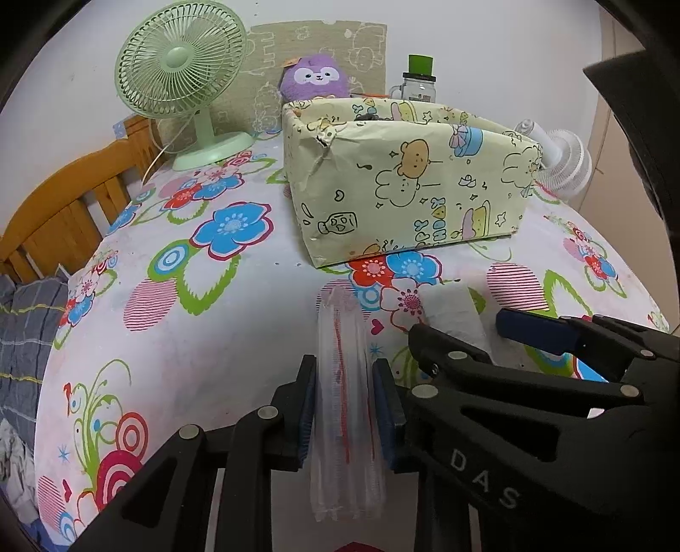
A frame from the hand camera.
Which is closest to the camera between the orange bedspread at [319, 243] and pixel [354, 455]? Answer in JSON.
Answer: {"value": null}
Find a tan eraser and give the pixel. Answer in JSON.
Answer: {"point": null}
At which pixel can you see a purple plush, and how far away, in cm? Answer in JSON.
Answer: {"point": [315, 79], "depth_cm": 37.7}
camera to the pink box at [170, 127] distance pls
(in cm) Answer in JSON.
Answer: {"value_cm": null}
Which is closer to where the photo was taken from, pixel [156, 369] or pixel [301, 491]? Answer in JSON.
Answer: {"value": "pixel [301, 491]"}
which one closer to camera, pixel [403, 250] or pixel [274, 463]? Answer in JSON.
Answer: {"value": "pixel [274, 463]"}
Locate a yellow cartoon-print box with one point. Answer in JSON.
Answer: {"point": [408, 178]}
